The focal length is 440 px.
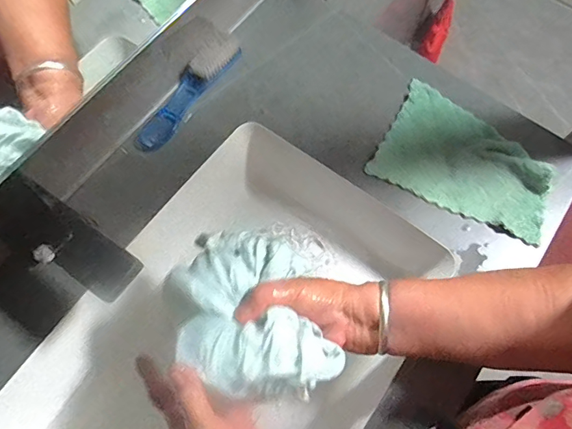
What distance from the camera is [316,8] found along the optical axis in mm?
645

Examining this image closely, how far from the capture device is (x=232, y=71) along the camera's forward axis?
0.612 metres

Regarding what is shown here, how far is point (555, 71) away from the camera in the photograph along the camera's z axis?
1.365 meters

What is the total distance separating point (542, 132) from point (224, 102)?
16.58 inches

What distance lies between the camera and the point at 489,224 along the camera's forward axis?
520 mm

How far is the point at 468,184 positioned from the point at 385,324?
0.228 m

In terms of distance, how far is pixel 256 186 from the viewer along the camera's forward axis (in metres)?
0.646

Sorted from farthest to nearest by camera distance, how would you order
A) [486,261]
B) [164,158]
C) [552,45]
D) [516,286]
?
[552,45] → [164,158] → [486,261] → [516,286]

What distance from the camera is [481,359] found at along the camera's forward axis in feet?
1.267

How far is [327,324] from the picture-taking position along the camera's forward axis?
42.5cm

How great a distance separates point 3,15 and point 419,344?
0.575 meters

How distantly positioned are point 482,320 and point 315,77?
392 millimetres

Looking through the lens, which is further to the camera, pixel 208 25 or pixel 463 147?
pixel 208 25

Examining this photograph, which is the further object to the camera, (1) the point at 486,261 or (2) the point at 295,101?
(2) the point at 295,101

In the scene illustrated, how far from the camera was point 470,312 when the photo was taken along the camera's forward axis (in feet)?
1.275

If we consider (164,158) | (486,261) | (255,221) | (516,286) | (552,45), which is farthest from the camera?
(552,45)

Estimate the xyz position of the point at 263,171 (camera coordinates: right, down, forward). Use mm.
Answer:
(-31, -62, 638)

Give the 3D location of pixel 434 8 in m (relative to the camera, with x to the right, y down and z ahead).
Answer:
(0.437, -0.605, 1.282)

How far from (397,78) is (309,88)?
0.402 feet

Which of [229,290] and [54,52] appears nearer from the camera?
[229,290]

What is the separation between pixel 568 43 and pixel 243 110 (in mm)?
1302

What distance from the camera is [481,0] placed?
1.554 m

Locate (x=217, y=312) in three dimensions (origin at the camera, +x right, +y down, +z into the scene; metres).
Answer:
(-0.061, 0.088, 0.405)
